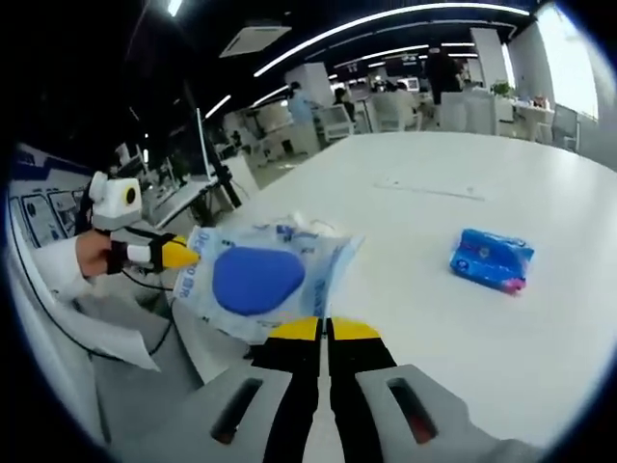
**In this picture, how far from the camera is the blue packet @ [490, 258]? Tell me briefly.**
Somewhere near 8.6 inches.

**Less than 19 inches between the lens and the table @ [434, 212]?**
Yes.

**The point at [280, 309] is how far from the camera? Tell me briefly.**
It's 6.5 inches away.

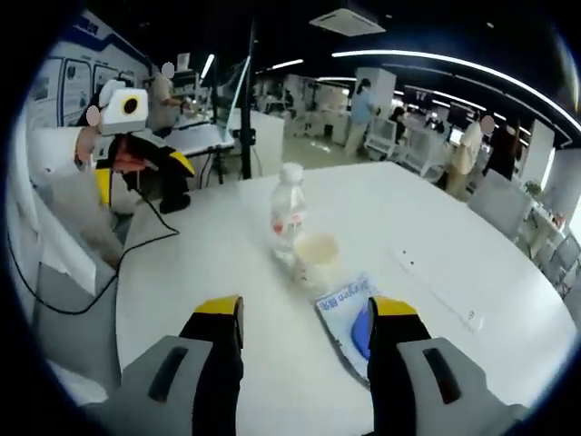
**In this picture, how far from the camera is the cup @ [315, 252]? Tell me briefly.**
Somewhere near 10.8 inches.

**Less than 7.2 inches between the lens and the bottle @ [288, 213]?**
No.

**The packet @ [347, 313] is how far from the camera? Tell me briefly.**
It's 10.3 inches away.

